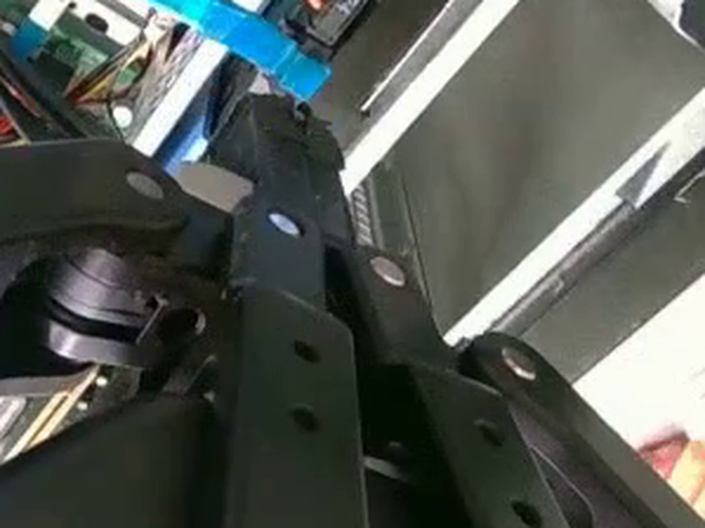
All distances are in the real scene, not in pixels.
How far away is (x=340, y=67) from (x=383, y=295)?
0.264ft

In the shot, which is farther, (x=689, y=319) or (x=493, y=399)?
(x=689, y=319)

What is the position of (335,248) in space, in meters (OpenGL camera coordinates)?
(-0.003, 0.002, -0.130)

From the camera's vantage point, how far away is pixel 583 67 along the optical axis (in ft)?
0.871

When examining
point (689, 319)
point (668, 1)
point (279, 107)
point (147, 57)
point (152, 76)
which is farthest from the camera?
point (689, 319)

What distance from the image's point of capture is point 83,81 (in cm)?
27.9

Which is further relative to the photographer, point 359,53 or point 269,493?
point 359,53

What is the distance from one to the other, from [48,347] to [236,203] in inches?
1.39

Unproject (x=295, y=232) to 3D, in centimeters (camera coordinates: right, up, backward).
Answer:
(-0.8, 0.4, -12.6)

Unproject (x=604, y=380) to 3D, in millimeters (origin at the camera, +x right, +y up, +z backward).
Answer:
(113, -52, -450)

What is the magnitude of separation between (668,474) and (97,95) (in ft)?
1.048

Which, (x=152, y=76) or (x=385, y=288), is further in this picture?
(x=152, y=76)

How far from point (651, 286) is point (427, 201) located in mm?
123

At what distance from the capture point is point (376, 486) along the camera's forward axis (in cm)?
9.3

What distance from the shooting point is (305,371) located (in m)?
0.089

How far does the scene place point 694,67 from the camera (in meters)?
0.214

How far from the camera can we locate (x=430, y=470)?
94mm

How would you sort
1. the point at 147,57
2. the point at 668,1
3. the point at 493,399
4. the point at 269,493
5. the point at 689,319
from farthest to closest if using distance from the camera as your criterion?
the point at 689,319 > the point at 147,57 > the point at 668,1 > the point at 493,399 > the point at 269,493

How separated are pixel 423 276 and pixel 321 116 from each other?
10.4 cm

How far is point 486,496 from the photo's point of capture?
8.7 cm

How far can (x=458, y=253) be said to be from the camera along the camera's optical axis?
0.281 meters

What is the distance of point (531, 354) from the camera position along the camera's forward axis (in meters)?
0.128

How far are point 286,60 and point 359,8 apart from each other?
0.66 inches
